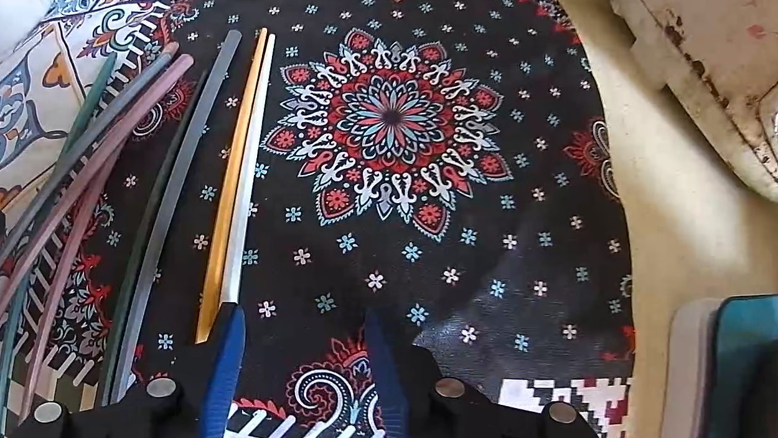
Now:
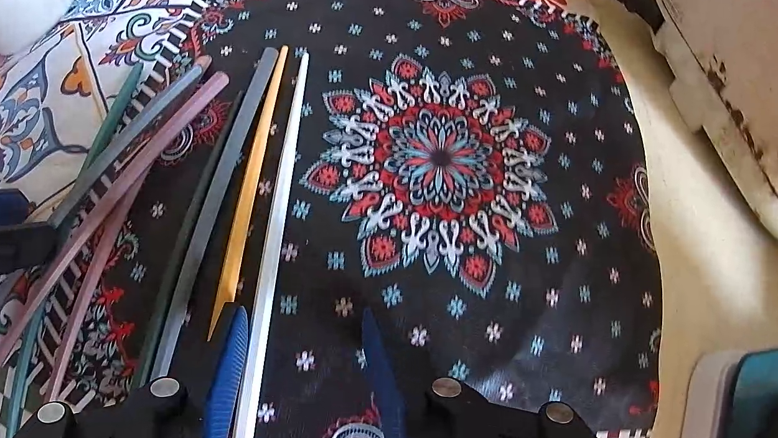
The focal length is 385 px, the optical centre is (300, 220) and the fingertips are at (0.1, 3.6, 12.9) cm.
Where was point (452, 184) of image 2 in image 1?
[403, 140]
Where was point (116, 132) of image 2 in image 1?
[93, 116]
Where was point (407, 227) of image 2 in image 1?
[360, 179]
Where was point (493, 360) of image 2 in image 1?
[453, 303]
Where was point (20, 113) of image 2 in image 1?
[6, 107]
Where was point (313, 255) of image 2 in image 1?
[272, 210]
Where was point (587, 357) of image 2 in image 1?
[552, 302]
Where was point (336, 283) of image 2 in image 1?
[294, 235]
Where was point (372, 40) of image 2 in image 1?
[327, 18]
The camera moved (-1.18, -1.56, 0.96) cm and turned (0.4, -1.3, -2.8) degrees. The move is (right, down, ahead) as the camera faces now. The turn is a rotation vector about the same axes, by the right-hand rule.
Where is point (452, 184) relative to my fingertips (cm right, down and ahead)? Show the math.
Match in image 1: (403, 140)
Lens distortion: too large to triangulate
Estimated depth ≈ 14.1 cm
Right of the camera ≈ 5.9 cm
Down from the camera ≈ -1.4 cm
From the fingertips = (right, down, depth) − fingertips = (5.9, -1.4, 14.1) − (0.1, 3.6, 12.9) = (5.8, -5.0, 1.2) cm
Between the fingers? no
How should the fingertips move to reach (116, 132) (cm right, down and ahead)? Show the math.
Match in image 1: (93, 116)
Lens distortion: too large to triangulate
Estimated depth ≈ 16.7 cm
Right of the camera ≈ -8.9 cm
Down from the camera ≈ -4.2 cm
From the fingertips = (right, down, depth) − fingertips = (-8.9, -4.2, 16.7) − (0.1, 3.6, 12.9) = (-9.0, -7.8, 3.8) cm
Between the fingers? no
